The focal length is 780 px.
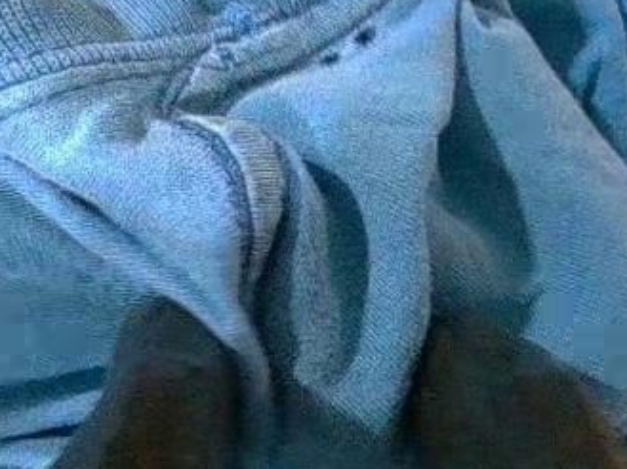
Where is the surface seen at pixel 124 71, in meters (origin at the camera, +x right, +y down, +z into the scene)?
(-0.025, -0.021, 0.102)

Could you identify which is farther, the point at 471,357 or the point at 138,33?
the point at 138,33

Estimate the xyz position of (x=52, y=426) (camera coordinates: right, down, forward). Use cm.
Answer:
(-3.5, 2.6, 10.1)

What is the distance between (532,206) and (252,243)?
0.042 meters

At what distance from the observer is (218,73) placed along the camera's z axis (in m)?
0.107

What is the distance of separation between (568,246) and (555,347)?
0.014m

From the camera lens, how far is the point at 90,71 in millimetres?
100

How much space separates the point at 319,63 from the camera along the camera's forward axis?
0.110 meters

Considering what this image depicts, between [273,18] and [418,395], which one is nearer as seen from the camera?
[418,395]

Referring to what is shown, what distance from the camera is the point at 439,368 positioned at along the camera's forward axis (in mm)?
88

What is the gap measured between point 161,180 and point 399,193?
28 mm

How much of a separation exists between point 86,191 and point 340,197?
30 mm

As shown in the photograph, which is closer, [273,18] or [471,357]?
[471,357]

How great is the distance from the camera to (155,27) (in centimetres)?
10.8

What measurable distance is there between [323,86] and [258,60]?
0.011 m

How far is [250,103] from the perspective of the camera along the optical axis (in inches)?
4.03

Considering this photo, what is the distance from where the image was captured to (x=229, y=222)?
0.288 feet

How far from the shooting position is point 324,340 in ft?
0.297

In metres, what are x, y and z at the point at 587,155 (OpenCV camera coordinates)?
(0.038, -0.011, 0.111)

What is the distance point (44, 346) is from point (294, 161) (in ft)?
0.135

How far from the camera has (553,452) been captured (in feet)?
0.221
